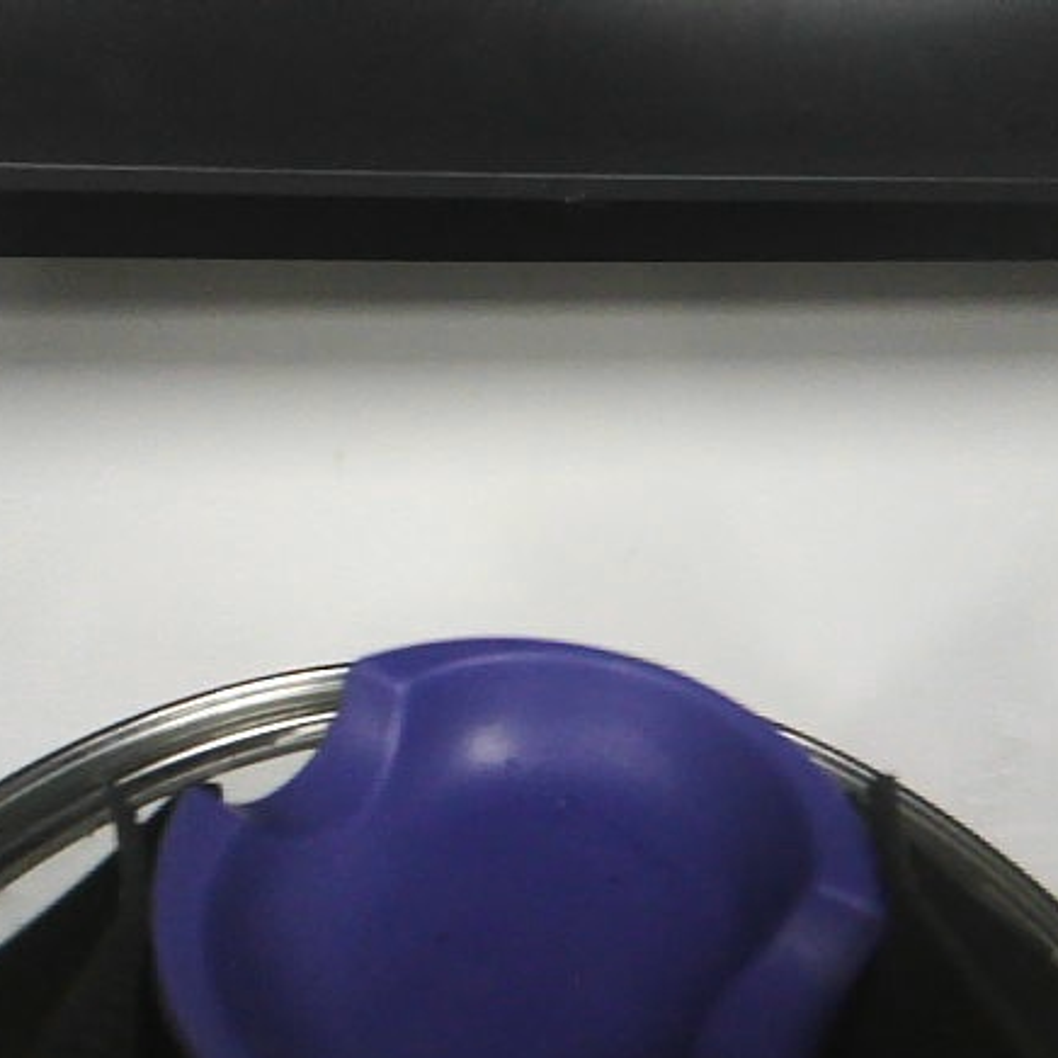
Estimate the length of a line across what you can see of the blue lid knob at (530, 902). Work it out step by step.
Actual span ≈ 5.6 cm
Opposite edges: (156, 902), (879, 902)
Span in pixels = 879 - 156 = 723 px
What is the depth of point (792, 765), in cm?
11.3
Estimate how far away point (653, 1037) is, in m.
0.099
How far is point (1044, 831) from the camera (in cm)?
50.4
